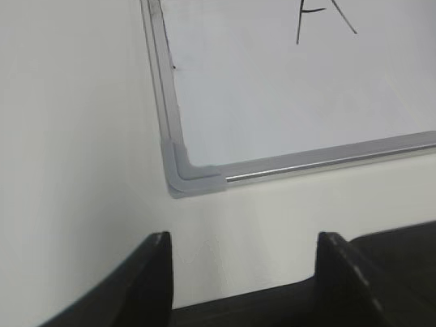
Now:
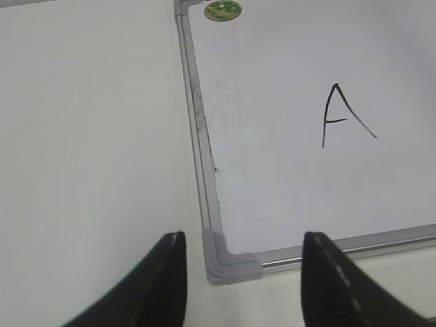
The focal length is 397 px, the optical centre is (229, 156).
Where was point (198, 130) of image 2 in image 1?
[152, 15]
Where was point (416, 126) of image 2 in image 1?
[401, 20]
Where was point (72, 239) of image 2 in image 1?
[9, 148]
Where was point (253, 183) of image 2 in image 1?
[217, 86]
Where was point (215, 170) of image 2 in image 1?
[174, 69]
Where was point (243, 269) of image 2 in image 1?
[206, 183]
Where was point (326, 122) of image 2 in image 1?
[302, 11]
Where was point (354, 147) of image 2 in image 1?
[331, 44]
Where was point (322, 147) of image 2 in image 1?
[296, 43]
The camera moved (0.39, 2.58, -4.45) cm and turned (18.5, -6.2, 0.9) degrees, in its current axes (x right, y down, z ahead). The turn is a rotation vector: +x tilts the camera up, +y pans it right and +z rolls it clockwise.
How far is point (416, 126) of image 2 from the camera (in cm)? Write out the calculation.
In image 1: (401, 20)
Lens distortion: small
Without the rotation = (401, 20) rotated by (-18.5, 6.2, -0.9) degrees = (442, 147)
Parallax in x = 442 - 416 = 26 px
Pixels from centre = 442 - 229 = 213 px
Depth = (focal length * move right - pixels from centre * move ahead) / parallax = (397 * 0.39 - 213 * (-4.45)) / 26 = (154.83 - (-947.85)) / 26 = 1102.68 / 26 = 42.4 cm
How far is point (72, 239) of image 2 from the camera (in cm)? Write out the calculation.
In image 1: (9, 148)
Lens distortion: small
Without the rotation = (9, 148) rotated by (-18.5, 6.2, -0.9) degrees = (55, 280)
Parallax in y = 280 - 239 = 41 px
Pixels from centre = 280 - 156 = 124 px
Depth = (focal length * move down - pixels from centre * move ahead) / parallax = (397 * 2.58 - 124 * (-4.45)) / 41 = (1024.26 - (-551.8)) / 41 = 1576.06 / 41 = 38.4 cm
